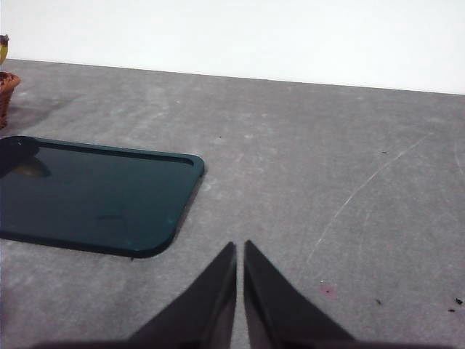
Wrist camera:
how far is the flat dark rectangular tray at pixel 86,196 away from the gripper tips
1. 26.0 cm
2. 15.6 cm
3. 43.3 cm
1. 26.0 cm
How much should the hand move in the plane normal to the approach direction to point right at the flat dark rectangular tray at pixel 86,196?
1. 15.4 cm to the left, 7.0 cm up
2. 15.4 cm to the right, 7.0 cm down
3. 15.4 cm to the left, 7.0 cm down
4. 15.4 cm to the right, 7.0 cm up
3. 15.4 cm to the left, 7.0 cm down
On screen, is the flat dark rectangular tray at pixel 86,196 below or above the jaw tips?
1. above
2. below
1. above
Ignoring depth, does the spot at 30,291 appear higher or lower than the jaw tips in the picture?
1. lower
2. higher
1. lower
